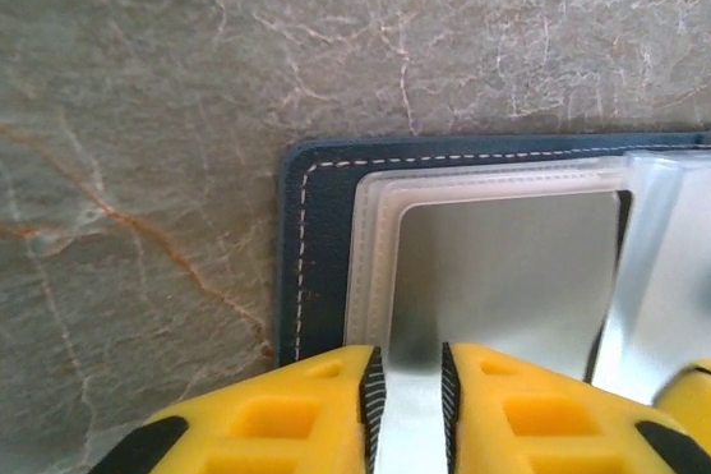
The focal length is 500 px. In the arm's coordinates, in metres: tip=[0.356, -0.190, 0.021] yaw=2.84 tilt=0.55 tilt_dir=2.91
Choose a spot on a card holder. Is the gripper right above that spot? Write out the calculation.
Card holder: at (317, 256)
Going straight down, the gripper lands at: (399, 354)
Gap right in the image ≈ -0.013 m
Gap up in the image ≈ 0.025 m
Image right, in the arm's axes = (cos(yaw), sin(yaw)) = (cos(2.84), sin(2.84)) = (-0.955, 0.297)
Image up, in the arm's axes = (-sin(yaw), cos(yaw)) = (-0.297, -0.955)
Move = gap right · image right + gap up · image up = -0.013 · (-0.955, 0.297) + 0.025 · (-0.297, -0.955) = (0.005, -0.028) m
Goal = tip + move = (0.356, -0.190) + (0.005, -0.028) = (0.361, -0.218) m
Length of the move = √(0.005² + (-0.028)²) = 0.028 m
Lined up (within 0.02 m)? 0.028 ≥ 0.02, so no
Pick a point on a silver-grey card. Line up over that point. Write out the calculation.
Silver-grey card: at (511, 268)
Going straight down, the gripper lands at: (399, 354)
Gap right in the image ≈ 0.027 m
Gap up in the image ≈ 0.011 m
Image right, in the arm's axes = (cos(yaw), sin(yaw)) = (cos(2.84), sin(2.84)) = (-0.955, 0.297)
Image up, in the arm's axes = (-sin(yaw), cos(yaw)) = (-0.297, -0.955)
Move = gap right · image right + gap up · image up = 0.027 · (-0.955, 0.297) + 0.011 · (-0.297, -0.955) = (-0.029, -0.002) m
Goal = tip + move = (0.356, -0.190) + (-0.029, -0.002) = (0.327, -0.192) m
Length of the move = √((-0.029)² + (-0.002)²) = 0.029 m
Lined up already (within 0.02 m)? 0.029 ≥ 0.02, so no
